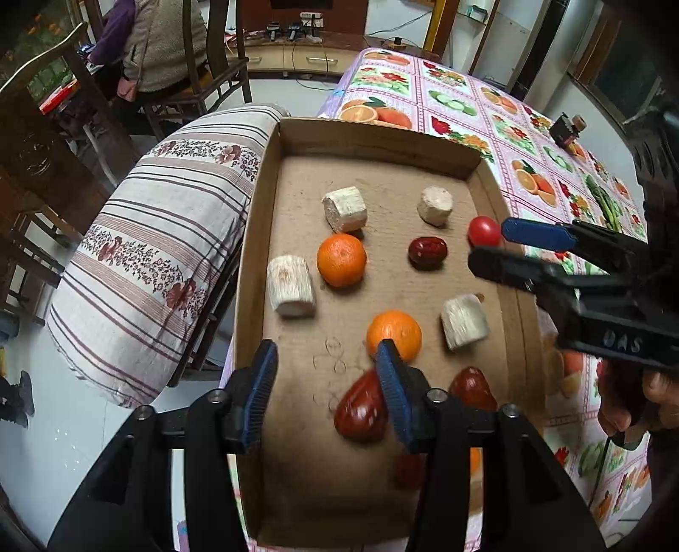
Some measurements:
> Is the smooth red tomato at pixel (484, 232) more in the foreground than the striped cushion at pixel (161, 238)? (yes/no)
Yes.
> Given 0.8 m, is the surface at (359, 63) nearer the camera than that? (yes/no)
Yes.
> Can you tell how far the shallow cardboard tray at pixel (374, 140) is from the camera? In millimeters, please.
209
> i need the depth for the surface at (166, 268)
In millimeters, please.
363
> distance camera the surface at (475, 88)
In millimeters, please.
353
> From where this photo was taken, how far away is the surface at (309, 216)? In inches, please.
7.7
